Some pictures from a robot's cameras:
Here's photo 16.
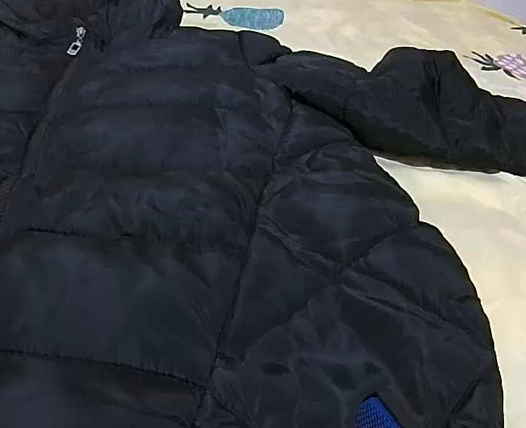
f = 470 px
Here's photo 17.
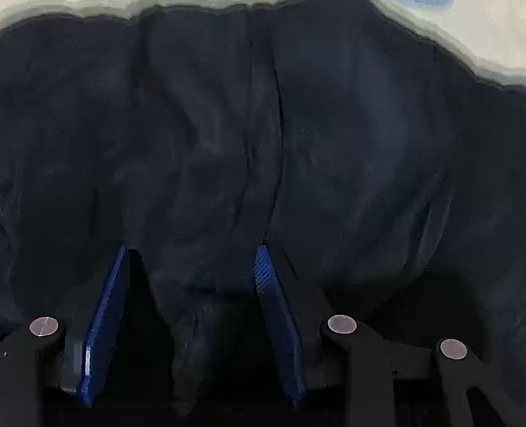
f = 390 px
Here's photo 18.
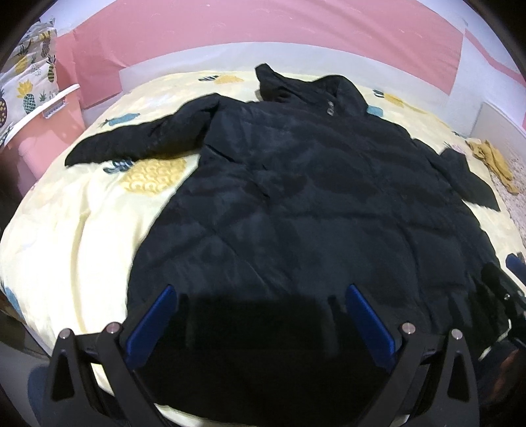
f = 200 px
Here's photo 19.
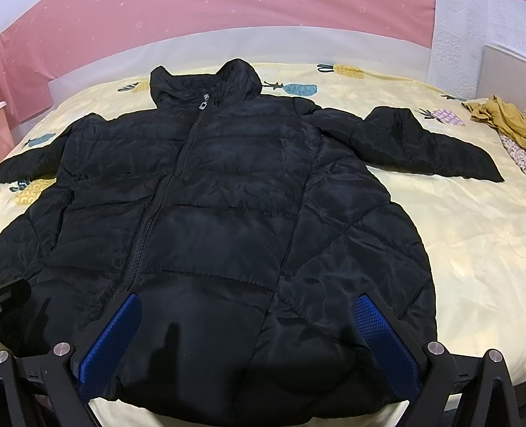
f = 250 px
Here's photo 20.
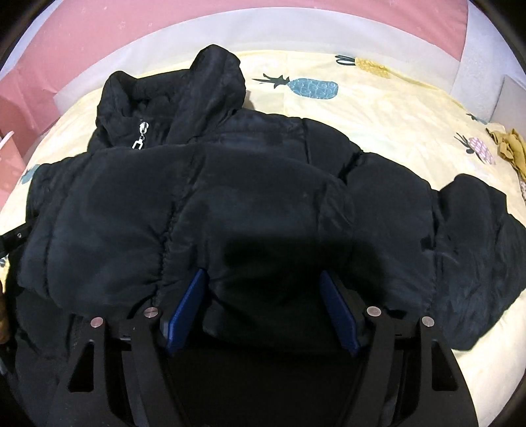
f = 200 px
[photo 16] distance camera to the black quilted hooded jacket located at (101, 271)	8 in
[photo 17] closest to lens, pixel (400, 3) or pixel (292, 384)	pixel (292, 384)
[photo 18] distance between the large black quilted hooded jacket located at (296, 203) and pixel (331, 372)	5 in
